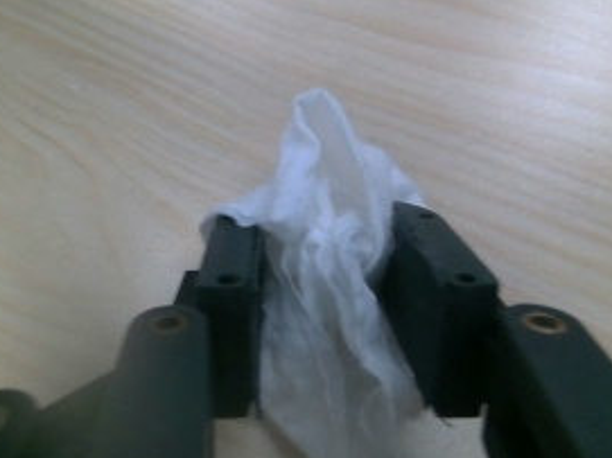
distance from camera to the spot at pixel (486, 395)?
75 millimeters

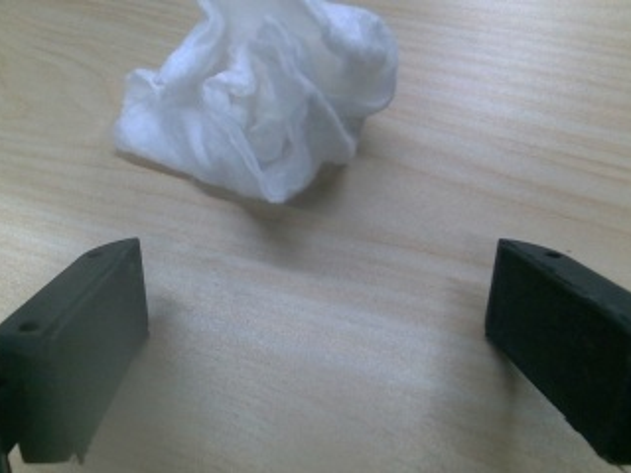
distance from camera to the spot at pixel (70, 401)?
60 millimeters

